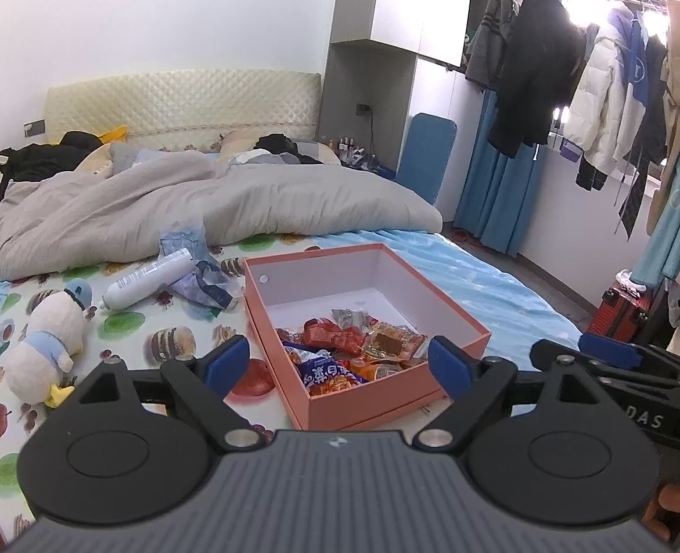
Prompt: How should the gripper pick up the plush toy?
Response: Close gently around its soft body and lift it slowly.

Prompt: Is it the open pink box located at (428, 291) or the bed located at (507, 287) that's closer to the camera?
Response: The open pink box.

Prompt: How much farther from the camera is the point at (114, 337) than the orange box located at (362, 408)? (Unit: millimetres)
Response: About 115 mm.

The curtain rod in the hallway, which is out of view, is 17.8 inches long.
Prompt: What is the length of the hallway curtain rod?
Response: The hallway curtain rod is 17.8 inches long.

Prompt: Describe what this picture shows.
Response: A gripper faces a messy bed with a box of wrapped packets, a plush toy and a white tube-shaped pack on it, while clothes hang on the right side of the room.

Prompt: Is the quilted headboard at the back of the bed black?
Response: No, it's cream-coloured.

